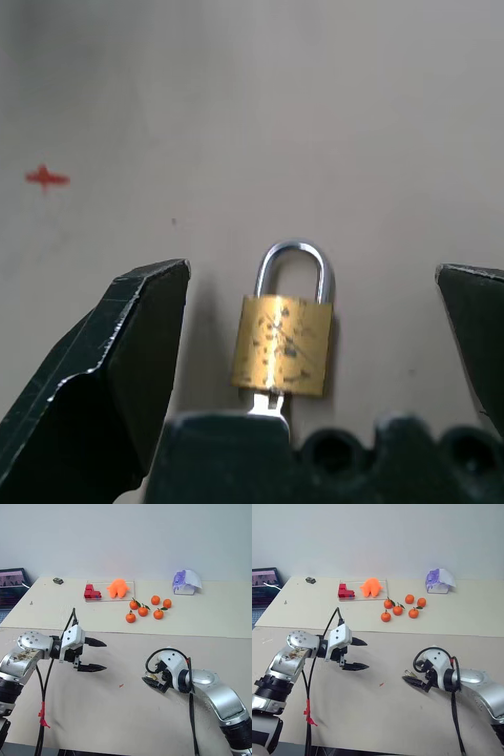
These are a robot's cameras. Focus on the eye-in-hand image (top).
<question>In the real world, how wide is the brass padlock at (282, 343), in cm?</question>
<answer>Around 2 cm, I'd say.</answer>
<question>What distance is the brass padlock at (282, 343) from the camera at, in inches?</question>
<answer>Somewhere near 4 in.</answer>
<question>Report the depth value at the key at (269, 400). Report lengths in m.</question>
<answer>About 0.10 m.</answer>
